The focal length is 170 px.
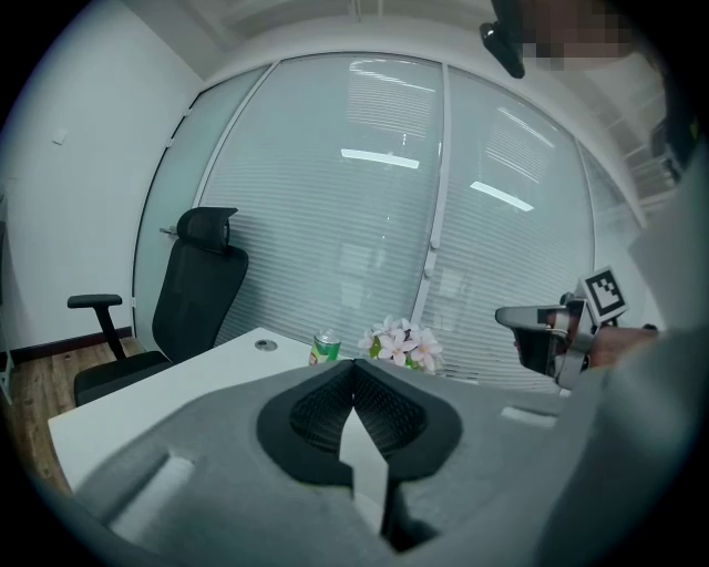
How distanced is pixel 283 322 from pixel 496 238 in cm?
89.2

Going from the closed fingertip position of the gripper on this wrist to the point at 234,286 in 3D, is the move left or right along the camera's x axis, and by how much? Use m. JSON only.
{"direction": "left", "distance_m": 0.380}

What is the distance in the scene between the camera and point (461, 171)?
0.52 m

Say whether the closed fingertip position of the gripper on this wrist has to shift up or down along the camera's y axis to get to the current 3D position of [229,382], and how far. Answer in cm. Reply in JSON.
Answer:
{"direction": "down", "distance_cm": 15.5}

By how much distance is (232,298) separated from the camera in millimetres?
450

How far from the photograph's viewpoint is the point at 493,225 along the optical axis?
0.52 metres

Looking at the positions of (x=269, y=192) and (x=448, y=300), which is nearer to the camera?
(x=448, y=300)

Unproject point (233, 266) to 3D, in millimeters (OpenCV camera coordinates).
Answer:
(-392, -46, 475)

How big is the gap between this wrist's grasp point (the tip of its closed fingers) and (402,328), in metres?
0.26

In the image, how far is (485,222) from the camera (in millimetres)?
521

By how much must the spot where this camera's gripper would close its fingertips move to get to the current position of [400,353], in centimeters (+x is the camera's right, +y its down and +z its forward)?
(7.5, 7.7, 16.7)

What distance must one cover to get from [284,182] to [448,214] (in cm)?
64.6

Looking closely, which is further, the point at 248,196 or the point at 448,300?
the point at 248,196

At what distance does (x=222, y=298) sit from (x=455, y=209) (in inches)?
33.80

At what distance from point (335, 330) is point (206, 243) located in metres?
0.57

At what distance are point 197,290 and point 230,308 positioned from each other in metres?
0.18

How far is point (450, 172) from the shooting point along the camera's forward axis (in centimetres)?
52.6

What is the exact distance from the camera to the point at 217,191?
2.048ft

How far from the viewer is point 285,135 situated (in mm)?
585

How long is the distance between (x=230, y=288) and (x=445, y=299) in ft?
2.36

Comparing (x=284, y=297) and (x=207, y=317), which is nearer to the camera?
(x=207, y=317)

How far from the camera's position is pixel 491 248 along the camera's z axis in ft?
1.72

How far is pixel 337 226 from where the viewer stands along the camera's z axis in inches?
22.83

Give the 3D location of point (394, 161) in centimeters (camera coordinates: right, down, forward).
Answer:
(15.7, -45.6, 54.8)

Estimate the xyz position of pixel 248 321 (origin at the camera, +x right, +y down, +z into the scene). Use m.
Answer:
(-0.439, 0.173, 0.624)
